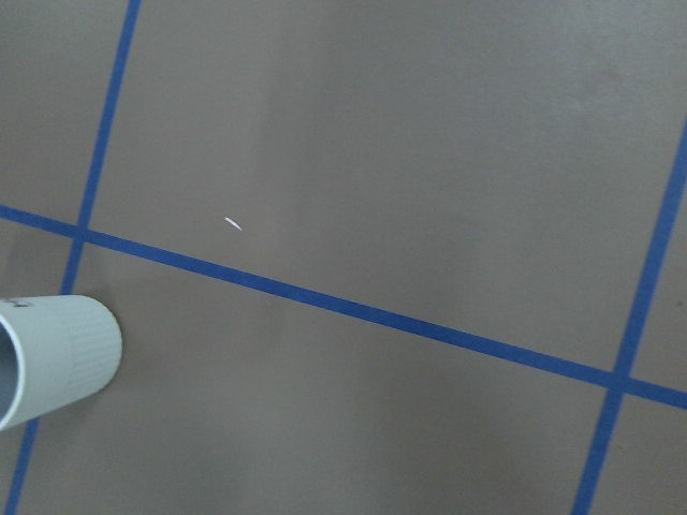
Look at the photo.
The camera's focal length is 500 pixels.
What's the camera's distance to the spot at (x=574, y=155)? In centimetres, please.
31.5
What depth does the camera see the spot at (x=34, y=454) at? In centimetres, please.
38.2
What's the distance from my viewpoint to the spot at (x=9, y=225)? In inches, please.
15.3
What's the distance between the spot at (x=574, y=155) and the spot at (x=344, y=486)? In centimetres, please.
26.6
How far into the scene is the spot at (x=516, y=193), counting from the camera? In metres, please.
0.321
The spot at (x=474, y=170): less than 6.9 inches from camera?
no
